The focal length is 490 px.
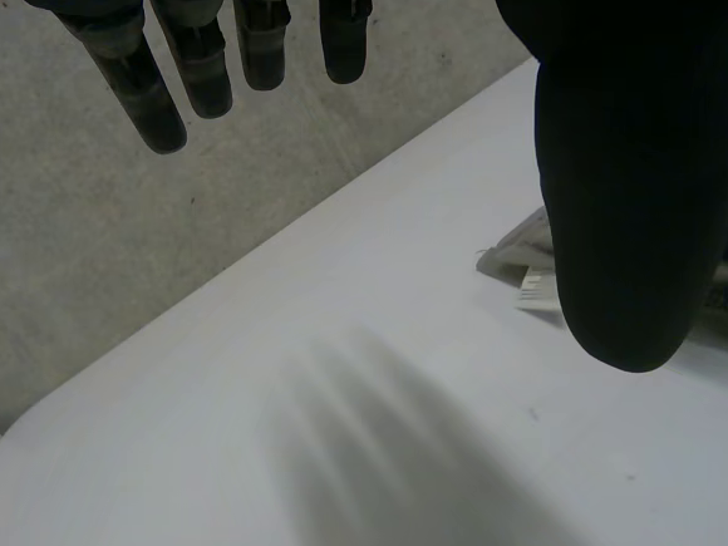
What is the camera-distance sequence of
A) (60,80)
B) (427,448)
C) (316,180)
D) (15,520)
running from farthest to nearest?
(316,180) > (60,80) > (15,520) > (427,448)

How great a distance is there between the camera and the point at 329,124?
68.8 centimetres

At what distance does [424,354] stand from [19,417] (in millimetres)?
568

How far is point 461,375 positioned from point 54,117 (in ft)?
1.795

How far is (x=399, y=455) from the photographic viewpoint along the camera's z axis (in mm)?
259

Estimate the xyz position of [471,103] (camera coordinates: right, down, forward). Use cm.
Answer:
(16.2, -25.6, 74.1)

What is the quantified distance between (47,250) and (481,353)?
1.786 ft

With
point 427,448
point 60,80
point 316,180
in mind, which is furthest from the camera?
point 316,180

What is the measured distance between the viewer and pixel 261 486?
0.297m

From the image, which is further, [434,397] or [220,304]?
[220,304]

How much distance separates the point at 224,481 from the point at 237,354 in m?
0.151

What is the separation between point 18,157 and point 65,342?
22.9 cm

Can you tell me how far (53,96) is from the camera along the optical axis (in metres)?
0.552

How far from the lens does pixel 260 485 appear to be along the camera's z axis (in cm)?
29.9

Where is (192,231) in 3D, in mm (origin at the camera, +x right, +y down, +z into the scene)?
(-226, -55, 649)

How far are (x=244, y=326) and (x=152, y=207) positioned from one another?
23.7 cm

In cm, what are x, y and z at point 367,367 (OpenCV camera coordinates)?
(0.2, 6.5, 34.0)

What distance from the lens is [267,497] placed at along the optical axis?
11.29 inches

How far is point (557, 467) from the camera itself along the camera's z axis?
0.687 ft

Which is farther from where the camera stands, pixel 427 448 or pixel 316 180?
pixel 316 180

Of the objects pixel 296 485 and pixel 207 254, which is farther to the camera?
pixel 207 254

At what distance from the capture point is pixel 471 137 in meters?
0.621

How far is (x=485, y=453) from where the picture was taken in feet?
0.761
